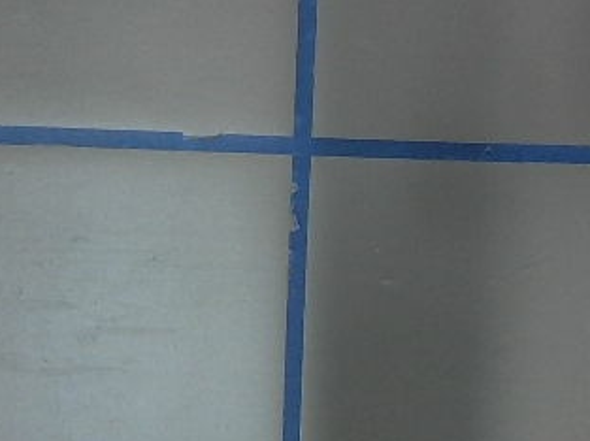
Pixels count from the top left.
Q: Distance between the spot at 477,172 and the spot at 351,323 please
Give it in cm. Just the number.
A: 10.9
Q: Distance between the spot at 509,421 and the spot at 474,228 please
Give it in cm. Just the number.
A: 11.5
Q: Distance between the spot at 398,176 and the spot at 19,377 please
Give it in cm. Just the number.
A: 24.0
